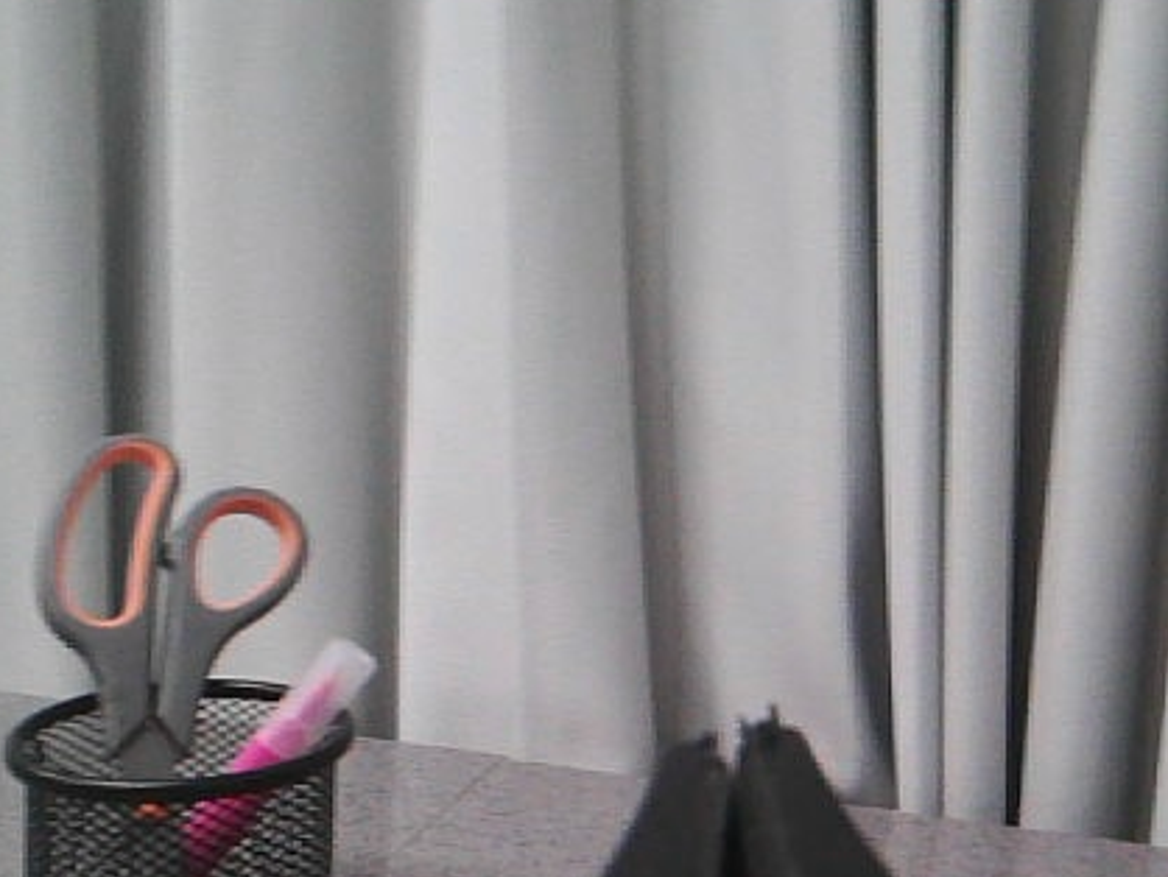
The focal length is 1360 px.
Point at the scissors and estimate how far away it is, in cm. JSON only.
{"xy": [146, 716], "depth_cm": 41.7}
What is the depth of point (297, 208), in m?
0.664
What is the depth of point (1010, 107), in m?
0.601
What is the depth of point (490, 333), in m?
0.641
